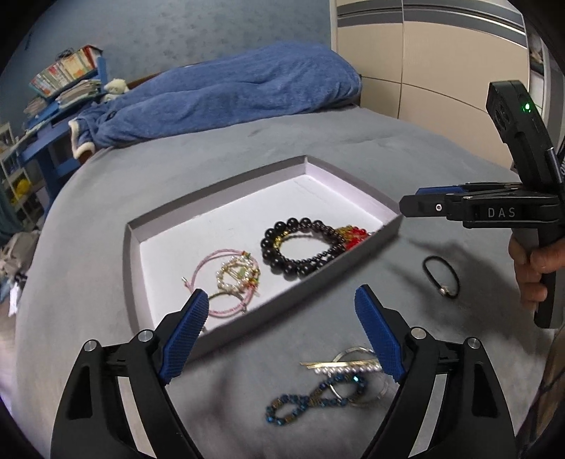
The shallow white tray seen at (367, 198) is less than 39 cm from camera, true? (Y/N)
Y
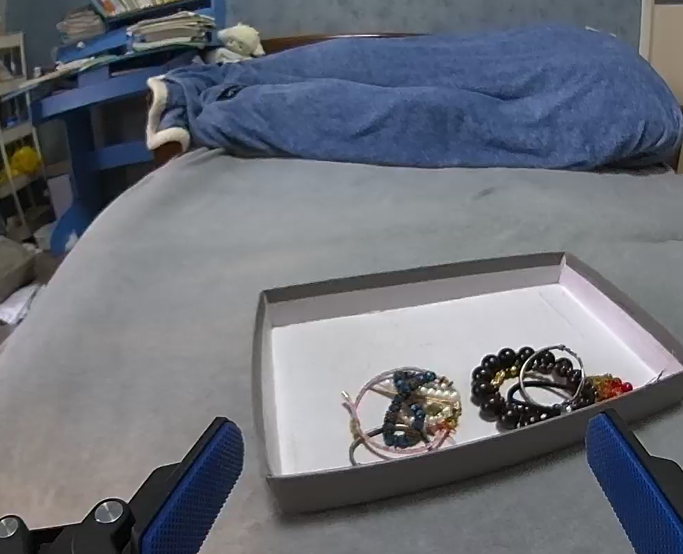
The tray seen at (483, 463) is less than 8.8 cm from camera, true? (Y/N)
N
